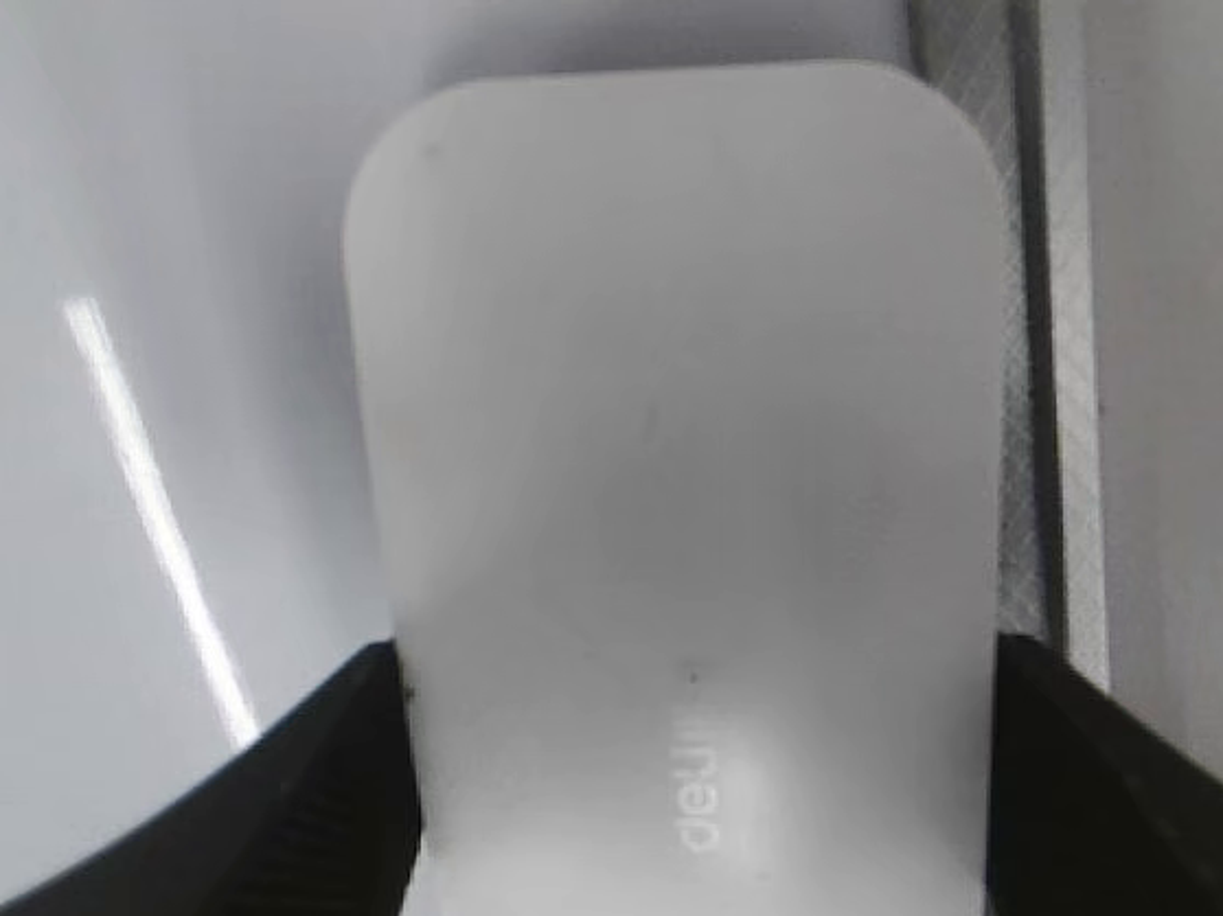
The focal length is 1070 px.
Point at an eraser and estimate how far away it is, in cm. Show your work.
Position in the image: (680, 437)
Opposite edges: (386, 556), (996, 556)
Apparent size = 996 - 386 = 610 px
Physical size ≈ 6.0 cm
Distance = focal length × physical size / apparent size = 1070 × 6.0 / 610 = 10.5 cm
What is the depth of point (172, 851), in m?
0.08
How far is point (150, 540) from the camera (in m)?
0.15
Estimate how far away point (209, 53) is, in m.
0.13
